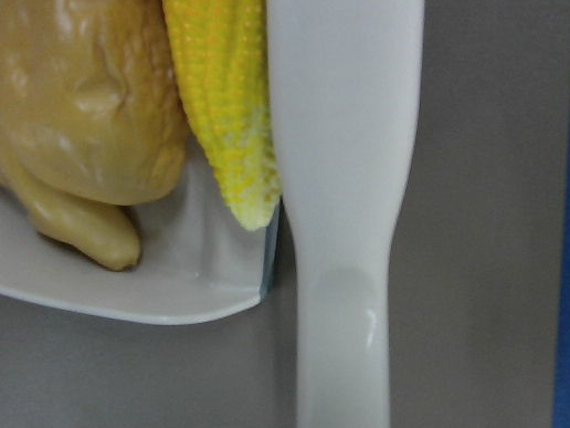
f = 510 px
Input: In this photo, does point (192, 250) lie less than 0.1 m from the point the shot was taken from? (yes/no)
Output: no
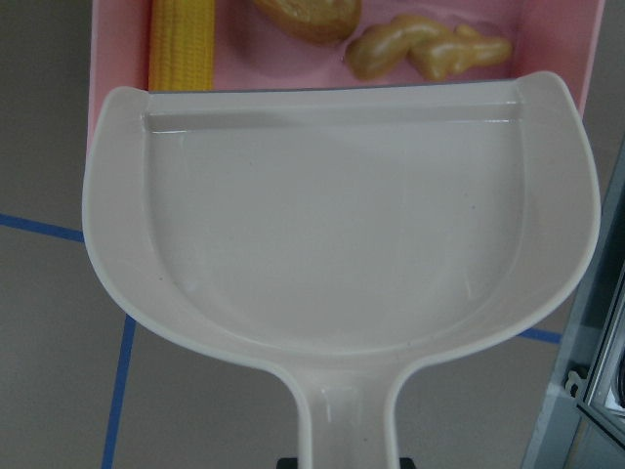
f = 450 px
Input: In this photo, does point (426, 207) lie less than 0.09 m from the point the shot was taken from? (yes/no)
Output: no
